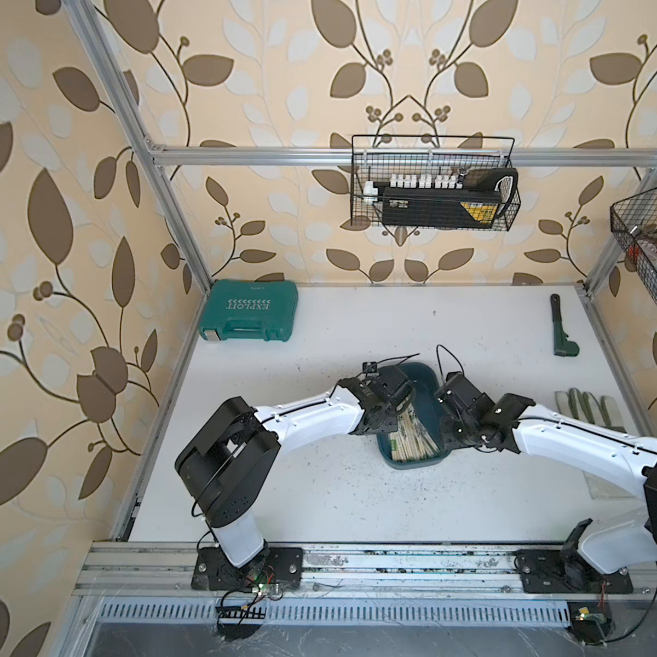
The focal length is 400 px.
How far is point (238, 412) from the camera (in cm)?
48.9
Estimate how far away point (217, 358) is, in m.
1.073
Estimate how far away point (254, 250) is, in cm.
116.6
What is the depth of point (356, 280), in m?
1.244
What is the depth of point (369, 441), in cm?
92.3
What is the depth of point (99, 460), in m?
0.804
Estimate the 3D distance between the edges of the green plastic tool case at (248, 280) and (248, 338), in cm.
17.6
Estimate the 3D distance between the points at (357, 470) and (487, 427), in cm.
37.2
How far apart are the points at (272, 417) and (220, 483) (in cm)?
9.2
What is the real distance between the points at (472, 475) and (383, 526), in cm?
22.0
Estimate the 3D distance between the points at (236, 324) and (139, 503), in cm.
46.7
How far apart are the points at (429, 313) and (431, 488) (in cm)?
49.2
